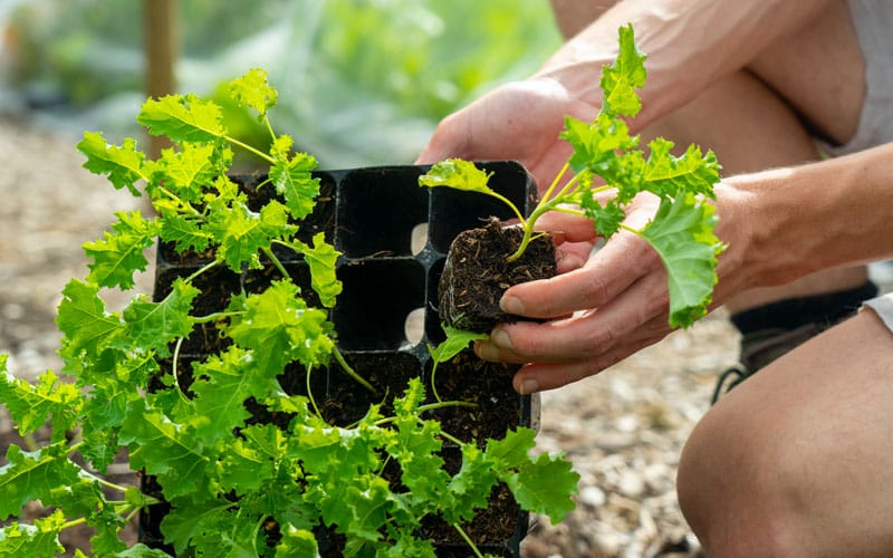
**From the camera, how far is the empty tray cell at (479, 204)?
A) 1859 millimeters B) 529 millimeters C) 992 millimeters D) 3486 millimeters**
C

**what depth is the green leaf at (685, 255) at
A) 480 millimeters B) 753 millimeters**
B

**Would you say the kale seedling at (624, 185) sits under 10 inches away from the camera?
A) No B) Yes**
A

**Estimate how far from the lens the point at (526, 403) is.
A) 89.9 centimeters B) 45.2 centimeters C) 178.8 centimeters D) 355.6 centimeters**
A

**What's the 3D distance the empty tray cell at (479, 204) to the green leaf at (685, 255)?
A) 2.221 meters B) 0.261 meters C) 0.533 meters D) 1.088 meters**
B

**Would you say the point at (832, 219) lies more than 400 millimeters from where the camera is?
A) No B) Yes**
B

